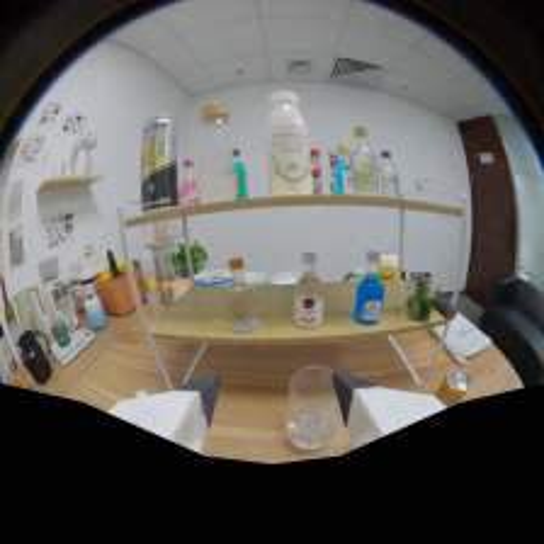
**How much extra distance from the camera does the orange cap at 236,265 have compared with the large white bottle at 290,146?
A. 0.054 metres
B. 0.032 metres**
A

**How much extra distance from the camera does the point at 214,219 have compared with the pale wooden worktop at 244,426?
A. 1.746 metres
B. 3.361 metres**
A

**How much extra distance from the camera does the red label at 309,295 have compared with the point at 195,207?
A. 0.042 metres
B. 0.112 metres
C. 0.026 metres
D. 0.069 metres**
A

